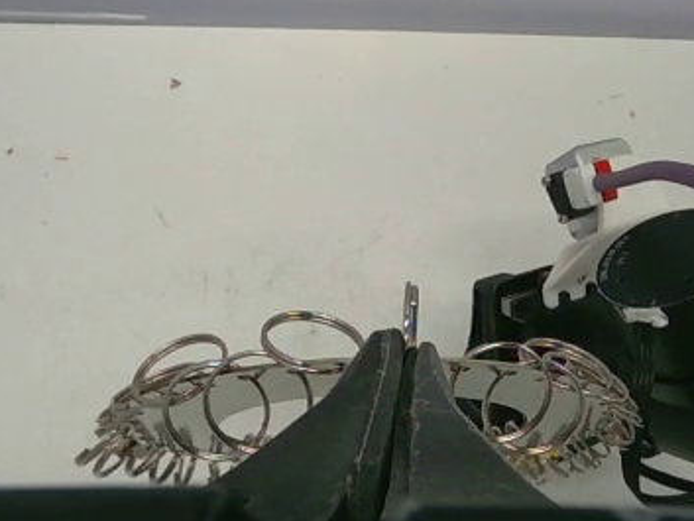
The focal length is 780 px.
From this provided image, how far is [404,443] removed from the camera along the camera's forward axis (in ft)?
0.30

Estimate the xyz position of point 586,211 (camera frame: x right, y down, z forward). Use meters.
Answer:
(0.107, -0.022, 0.336)

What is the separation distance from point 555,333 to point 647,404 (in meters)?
0.06

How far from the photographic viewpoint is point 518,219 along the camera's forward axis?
22.52 inches

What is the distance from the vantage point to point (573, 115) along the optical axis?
63.6 centimetres

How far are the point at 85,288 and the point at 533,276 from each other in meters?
0.29

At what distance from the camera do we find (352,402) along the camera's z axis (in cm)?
10.7

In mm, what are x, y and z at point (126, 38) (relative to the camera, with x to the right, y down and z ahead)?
(-173, -176, 635)

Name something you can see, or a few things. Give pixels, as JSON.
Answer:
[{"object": "keyring", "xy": [227, 398]}]

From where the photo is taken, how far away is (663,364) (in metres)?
0.30

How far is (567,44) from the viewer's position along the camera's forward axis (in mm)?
684

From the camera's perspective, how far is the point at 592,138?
0.62m

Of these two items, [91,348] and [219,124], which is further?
[219,124]

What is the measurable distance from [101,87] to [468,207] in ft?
0.96

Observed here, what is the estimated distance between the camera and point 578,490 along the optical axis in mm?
463

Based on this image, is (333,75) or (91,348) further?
(333,75)

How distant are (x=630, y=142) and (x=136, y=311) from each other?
409mm

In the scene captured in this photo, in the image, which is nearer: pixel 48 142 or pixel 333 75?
pixel 48 142
